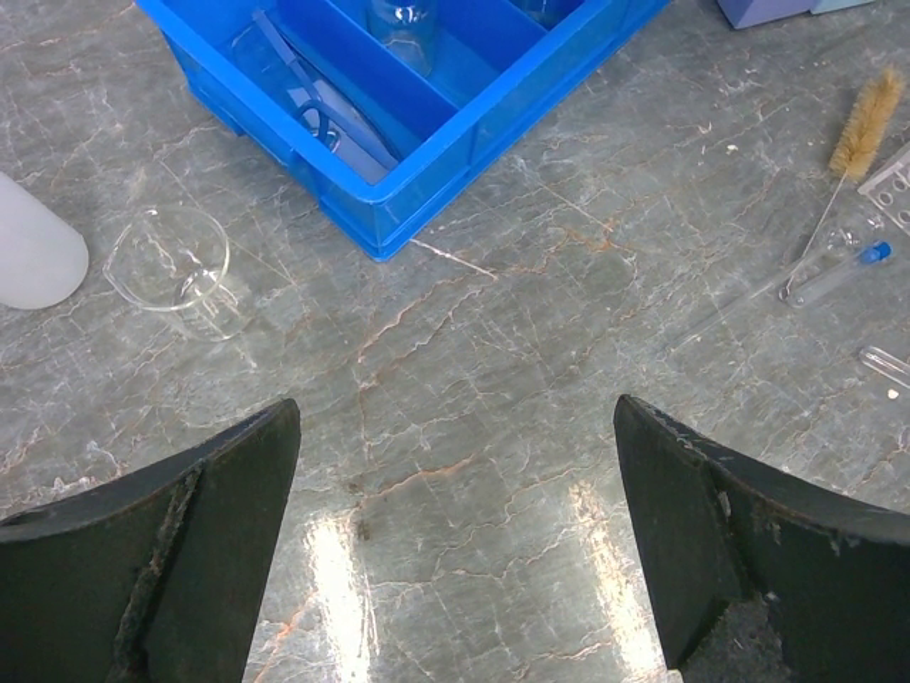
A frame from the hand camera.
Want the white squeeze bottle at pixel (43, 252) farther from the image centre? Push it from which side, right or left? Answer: right
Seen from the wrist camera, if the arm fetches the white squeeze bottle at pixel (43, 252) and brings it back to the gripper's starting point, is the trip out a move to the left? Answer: yes
